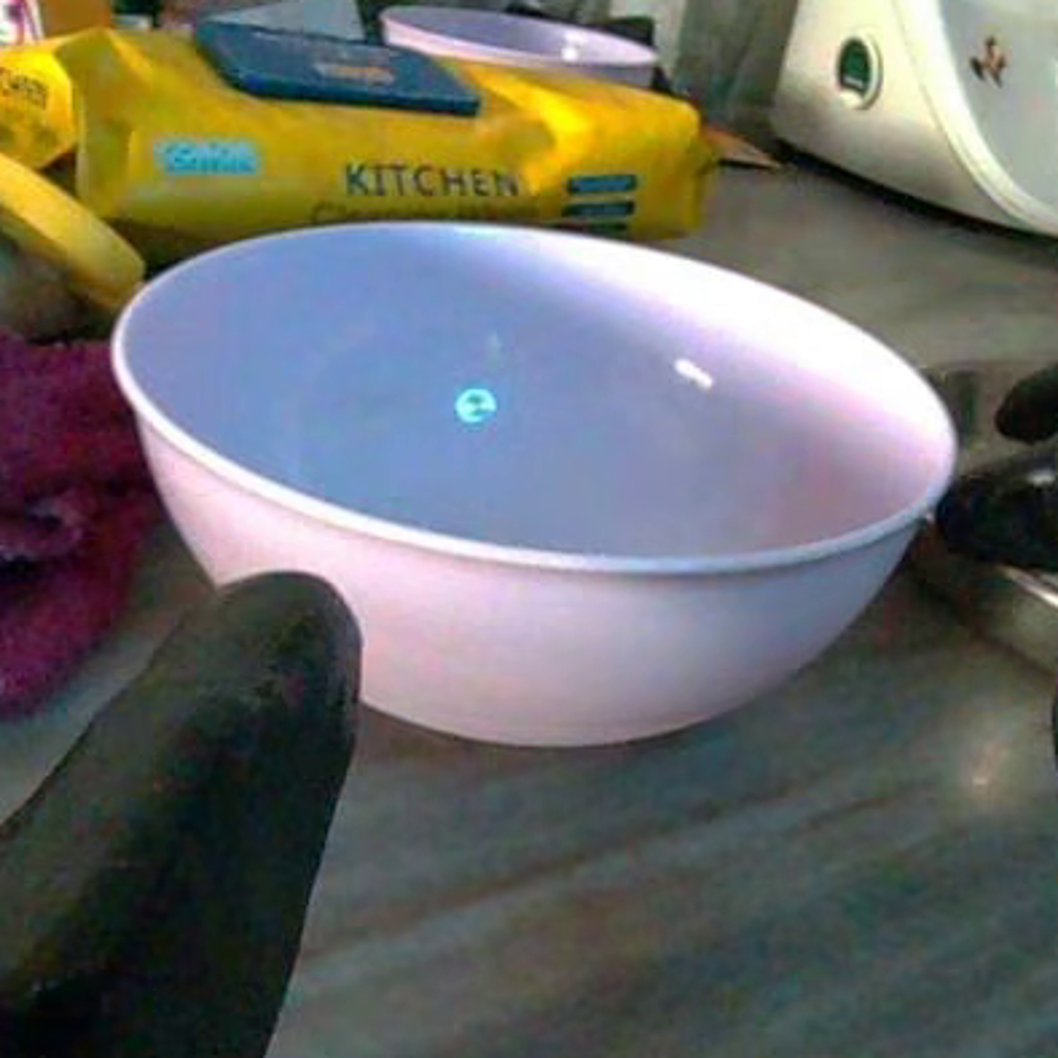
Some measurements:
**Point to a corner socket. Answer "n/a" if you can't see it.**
n/a

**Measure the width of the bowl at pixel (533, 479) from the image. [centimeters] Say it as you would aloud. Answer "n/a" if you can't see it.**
eleven centimetres

